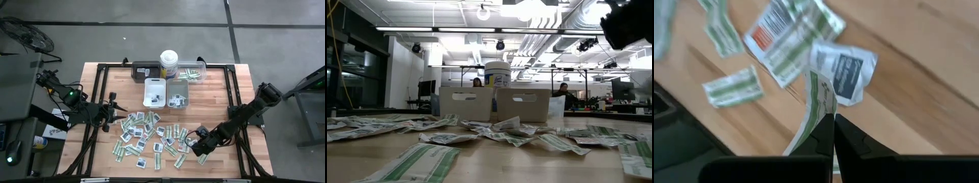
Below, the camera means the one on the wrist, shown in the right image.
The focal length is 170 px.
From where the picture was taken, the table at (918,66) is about 12.1 cm away.
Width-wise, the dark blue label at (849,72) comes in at 2.0 cm.
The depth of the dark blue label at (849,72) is 13.9 cm.
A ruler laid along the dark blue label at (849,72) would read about 3.5 cm.
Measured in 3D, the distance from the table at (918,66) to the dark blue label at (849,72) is 5.1 cm.
